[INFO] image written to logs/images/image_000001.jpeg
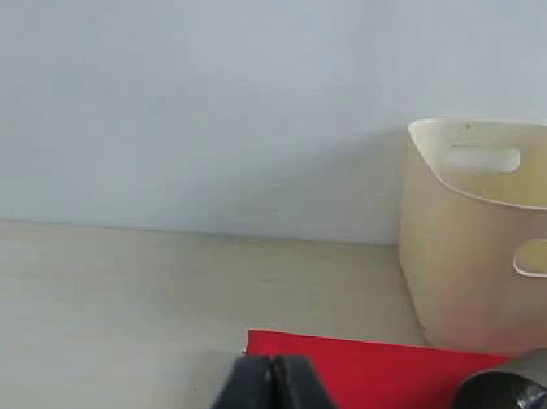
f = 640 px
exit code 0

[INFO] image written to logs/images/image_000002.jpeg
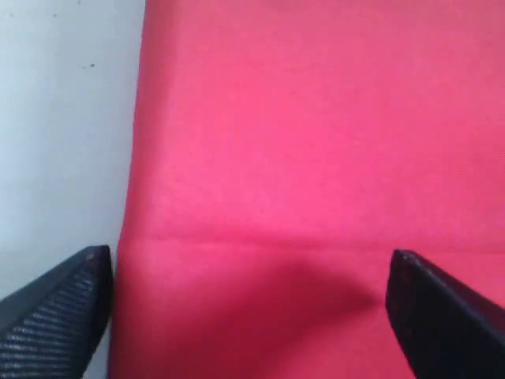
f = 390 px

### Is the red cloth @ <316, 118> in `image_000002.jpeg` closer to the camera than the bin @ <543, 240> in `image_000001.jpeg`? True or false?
True.

